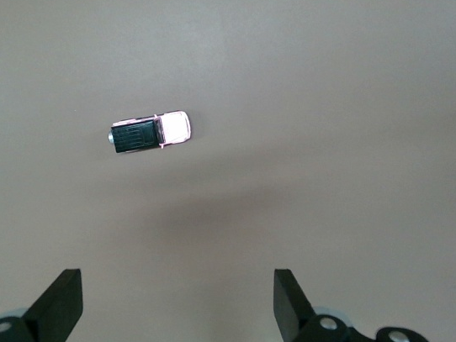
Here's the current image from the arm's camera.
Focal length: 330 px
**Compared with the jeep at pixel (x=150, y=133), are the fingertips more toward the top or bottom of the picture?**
Bottom.

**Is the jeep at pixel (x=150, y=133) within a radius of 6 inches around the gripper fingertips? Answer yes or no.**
No.

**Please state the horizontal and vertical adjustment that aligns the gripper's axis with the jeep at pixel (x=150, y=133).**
2.8 inches to the left / 2.4 inches up.

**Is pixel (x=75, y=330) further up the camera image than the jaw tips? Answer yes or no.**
No.

